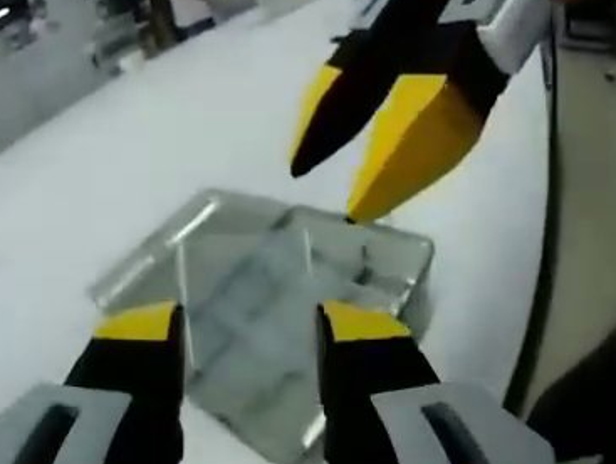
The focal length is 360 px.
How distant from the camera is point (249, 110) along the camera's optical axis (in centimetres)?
54.2

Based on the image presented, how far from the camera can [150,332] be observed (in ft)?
0.29

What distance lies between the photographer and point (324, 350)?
97 millimetres

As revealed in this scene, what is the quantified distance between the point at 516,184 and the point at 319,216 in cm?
19.8

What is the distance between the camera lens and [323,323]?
109 mm

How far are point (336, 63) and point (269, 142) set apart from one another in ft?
1.02

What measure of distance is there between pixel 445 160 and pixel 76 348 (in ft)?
1.05

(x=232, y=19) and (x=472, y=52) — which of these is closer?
(x=472, y=52)

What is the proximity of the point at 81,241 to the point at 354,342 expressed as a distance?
15.75 inches

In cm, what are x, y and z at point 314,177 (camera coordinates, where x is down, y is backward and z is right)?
(-5.8, -37.8, 0.7)

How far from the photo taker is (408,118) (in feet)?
0.28

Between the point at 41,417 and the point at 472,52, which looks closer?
the point at 41,417

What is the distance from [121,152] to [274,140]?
0.28 meters

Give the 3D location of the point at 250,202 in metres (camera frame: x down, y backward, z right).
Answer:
(-0.027, -0.322, -0.052)

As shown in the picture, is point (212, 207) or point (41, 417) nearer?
point (41, 417)

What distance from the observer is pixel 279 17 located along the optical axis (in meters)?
1.05

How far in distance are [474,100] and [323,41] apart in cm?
76.0

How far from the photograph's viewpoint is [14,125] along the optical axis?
822 millimetres

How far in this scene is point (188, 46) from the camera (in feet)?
3.56

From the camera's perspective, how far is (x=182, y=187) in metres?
0.41

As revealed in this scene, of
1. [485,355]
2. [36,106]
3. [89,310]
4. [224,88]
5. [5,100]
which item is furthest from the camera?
[36,106]

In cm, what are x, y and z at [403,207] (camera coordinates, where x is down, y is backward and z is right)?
(-1.9, -31.9, 8.8)

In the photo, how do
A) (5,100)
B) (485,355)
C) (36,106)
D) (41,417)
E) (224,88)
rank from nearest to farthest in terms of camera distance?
(41,417) < (485,355) < (224,88) < (5,100) < (36,106)
